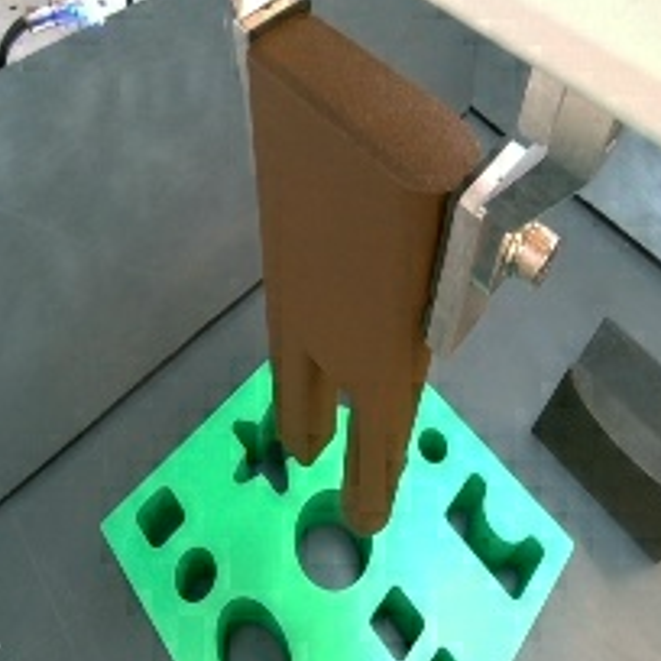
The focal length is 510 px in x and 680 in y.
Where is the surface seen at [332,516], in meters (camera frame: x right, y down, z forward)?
(0.001, 0.108, 0.392)

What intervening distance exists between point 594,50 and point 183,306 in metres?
0.44

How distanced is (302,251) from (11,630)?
0.34m

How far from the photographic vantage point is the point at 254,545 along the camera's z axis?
344 millimetres

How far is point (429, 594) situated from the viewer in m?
0.34

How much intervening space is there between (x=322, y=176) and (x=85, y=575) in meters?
0.34

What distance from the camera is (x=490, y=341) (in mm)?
498

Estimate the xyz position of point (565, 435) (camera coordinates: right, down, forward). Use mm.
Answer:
(197, 66, 427)

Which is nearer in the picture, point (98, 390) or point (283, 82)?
point (283, 82)

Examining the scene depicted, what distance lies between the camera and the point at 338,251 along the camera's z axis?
14.7cm

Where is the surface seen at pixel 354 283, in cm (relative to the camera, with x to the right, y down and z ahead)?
(0.7, -1.0, 14.8)

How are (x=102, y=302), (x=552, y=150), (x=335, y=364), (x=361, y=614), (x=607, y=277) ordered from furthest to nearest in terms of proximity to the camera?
(x=607, y=277), (x=102, y=302), (x=361, y=614), (x=335, y=364), (x=552, y=150)

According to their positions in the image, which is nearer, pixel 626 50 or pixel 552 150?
pixel 626 50

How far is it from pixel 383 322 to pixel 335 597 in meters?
0.23

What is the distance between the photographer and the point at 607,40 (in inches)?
2.68

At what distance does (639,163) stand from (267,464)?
459 millimetres

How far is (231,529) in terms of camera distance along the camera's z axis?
1.142ft

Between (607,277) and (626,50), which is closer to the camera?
(626,50)

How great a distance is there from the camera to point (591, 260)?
556 millimetres

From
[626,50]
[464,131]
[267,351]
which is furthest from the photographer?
[267,351]

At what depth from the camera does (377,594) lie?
0.34 metres

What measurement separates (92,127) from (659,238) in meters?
0.57

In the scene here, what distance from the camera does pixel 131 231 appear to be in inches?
16.97
